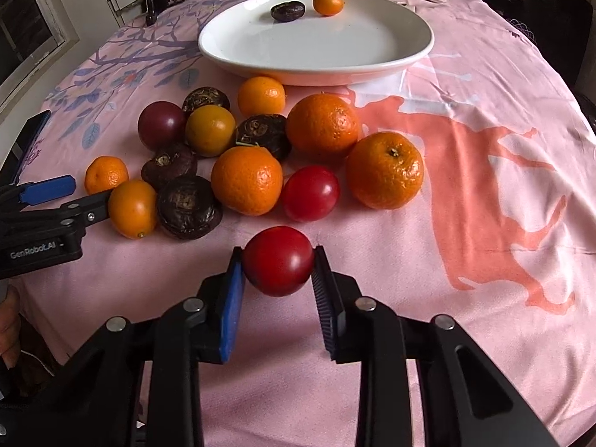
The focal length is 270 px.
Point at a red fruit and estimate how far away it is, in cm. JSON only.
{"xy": [278, 261], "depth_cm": 10.2}
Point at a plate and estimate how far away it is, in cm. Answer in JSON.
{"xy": [318, 48], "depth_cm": 25.1}
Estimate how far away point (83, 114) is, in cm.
27.4
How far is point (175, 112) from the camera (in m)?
0.185
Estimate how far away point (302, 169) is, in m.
0.144
